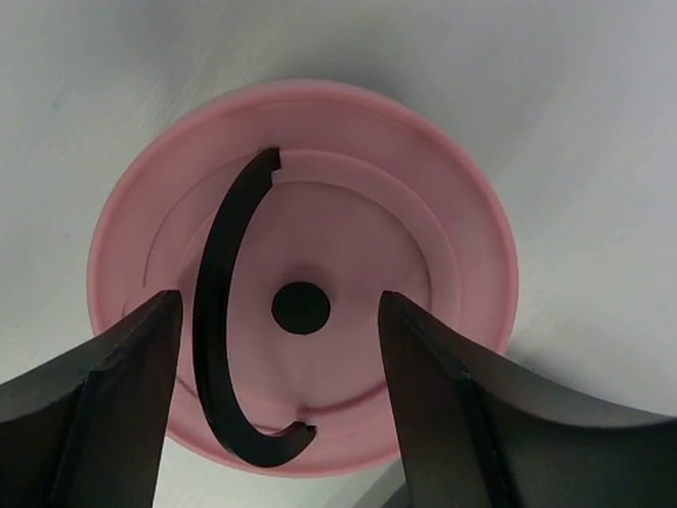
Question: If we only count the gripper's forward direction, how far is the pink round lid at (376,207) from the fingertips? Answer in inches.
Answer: 0.6 in

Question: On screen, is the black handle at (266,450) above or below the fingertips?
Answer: below

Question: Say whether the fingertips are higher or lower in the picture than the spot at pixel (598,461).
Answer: higher

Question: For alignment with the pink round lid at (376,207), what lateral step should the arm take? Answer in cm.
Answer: right by 2.6 cm

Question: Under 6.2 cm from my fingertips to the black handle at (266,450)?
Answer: yes

